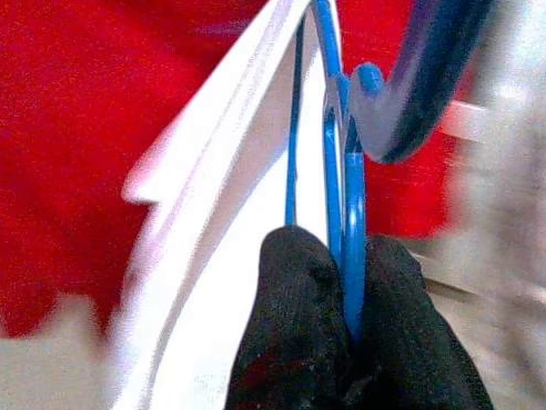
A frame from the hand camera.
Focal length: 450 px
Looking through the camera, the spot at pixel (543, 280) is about 32.6 centimeters away.
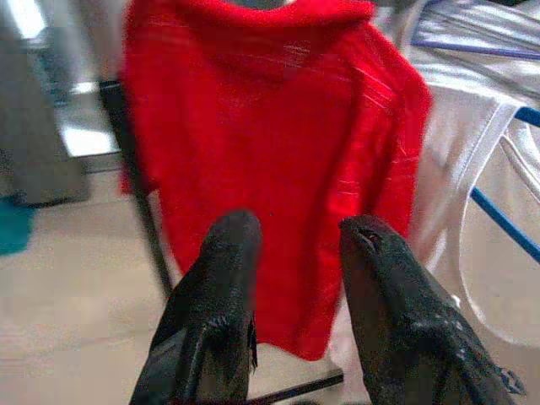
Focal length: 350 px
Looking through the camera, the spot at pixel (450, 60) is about 44.3 centimeters away.
